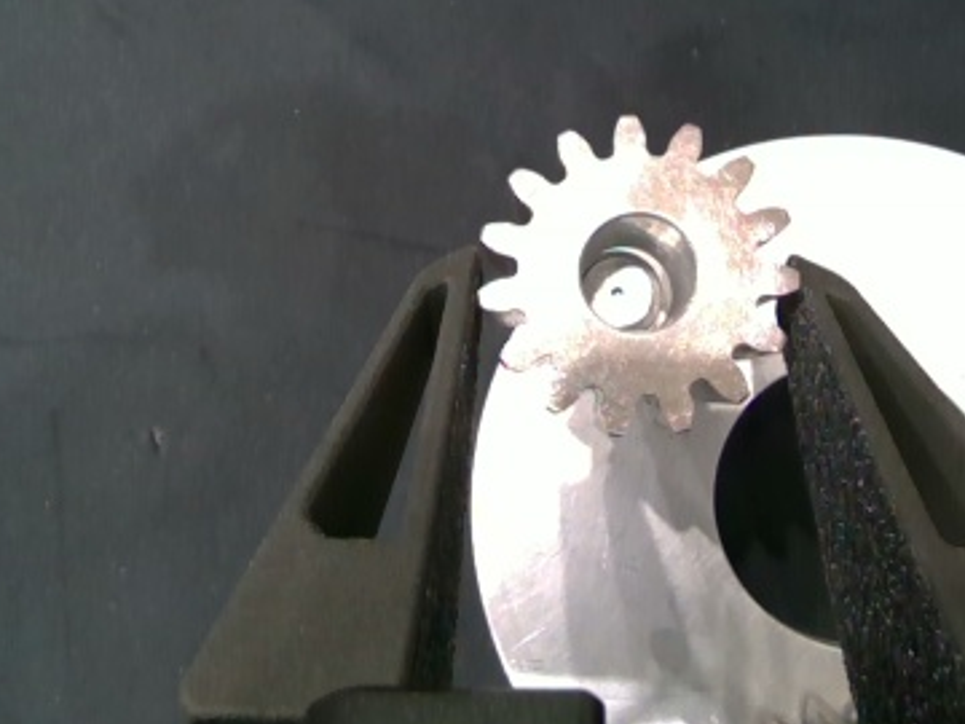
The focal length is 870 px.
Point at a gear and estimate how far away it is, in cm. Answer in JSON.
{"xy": [625, 213], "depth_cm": 11.1}
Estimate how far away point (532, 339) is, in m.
0.108
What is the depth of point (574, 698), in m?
0.061
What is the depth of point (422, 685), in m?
0.070
